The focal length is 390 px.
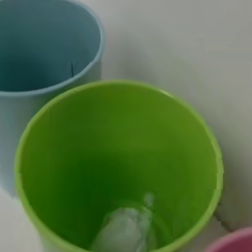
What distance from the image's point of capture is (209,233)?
0.531 metres

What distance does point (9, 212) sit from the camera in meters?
0.527

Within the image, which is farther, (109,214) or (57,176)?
(109,214)

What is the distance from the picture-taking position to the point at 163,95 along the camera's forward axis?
0.369 m

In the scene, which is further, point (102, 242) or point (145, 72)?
point (145, 72)

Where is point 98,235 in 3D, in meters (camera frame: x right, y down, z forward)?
(-0.033, 0.130, 0.498)

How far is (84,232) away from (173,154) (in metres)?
0.171

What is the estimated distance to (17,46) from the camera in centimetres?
51.0

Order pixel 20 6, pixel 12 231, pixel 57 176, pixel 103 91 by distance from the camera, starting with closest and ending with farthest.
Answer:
pixel 103 91 → pixel 57 176 → pixel 20 6 → pixel 12 231

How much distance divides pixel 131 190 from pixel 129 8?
22.9cm

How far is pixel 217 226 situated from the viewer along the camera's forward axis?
53.8 centimetres

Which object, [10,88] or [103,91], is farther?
[10,88]

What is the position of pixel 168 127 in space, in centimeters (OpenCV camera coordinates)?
(4.2, 0.1, 39.2)

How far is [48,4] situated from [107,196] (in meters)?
0.250

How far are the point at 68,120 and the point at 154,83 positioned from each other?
17.7 centimetres

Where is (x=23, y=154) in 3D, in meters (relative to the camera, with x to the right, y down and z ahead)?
(-0.083, 0.022, 0.324)

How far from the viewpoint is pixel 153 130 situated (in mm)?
406

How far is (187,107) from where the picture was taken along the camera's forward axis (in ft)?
1.181

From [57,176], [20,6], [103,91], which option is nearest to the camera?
[103,91]

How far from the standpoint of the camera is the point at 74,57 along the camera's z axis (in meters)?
0.517

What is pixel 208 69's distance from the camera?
0.421m

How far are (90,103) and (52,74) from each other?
0.195 meters

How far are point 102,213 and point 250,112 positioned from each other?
0.758 ft
